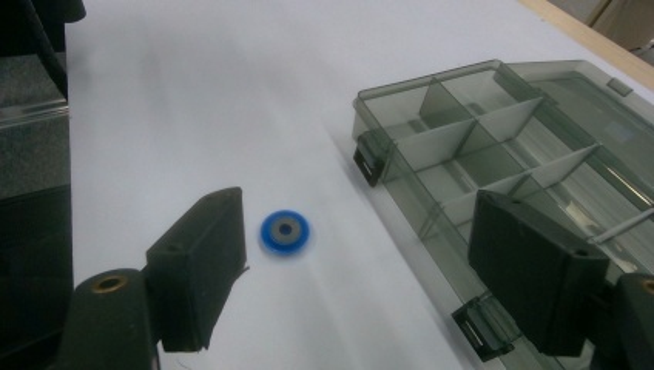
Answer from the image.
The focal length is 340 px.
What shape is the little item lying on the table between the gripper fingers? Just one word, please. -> Round
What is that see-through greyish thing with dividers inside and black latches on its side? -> It is a plastic organizer box with several compartments.
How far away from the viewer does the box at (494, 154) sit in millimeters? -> about 215 mm
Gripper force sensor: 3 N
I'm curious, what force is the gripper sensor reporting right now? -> 3 N
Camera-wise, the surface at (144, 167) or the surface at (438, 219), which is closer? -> the surface at (438, 219)
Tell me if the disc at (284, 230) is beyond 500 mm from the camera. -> no
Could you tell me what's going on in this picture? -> Two dark gripper fingers are held above a white surface with a small blue ring-like object with a grey center and a transparent compartment box on it.
